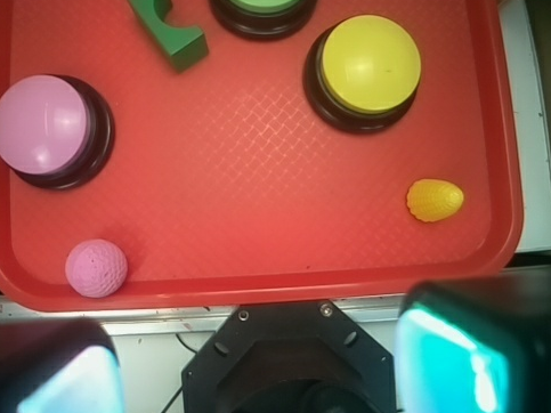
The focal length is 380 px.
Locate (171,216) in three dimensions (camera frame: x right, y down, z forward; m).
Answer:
(-0.077, 0.007, 0.278)

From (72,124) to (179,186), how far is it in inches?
3.32

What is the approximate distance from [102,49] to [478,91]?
0.978 feet

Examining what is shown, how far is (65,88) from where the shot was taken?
0.247 m

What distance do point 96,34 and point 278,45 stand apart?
143 mm

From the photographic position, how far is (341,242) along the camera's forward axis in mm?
284

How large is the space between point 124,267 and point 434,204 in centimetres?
22.3

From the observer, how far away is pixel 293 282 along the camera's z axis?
0.273m

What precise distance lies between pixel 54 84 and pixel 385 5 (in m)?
0.256

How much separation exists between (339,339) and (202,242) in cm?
12.0

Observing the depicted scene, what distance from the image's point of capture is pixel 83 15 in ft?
0.925

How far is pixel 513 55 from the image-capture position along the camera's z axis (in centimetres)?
30.5

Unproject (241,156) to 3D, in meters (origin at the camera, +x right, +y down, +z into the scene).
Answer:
(-0.026, -0.037, 0.283)

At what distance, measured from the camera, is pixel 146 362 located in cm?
28.3

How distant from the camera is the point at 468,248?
29.0 cm

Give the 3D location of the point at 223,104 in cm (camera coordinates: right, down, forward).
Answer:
(-4.0, -7.8, 28.4)

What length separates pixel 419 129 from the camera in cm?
29.2

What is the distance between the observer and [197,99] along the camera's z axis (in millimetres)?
283
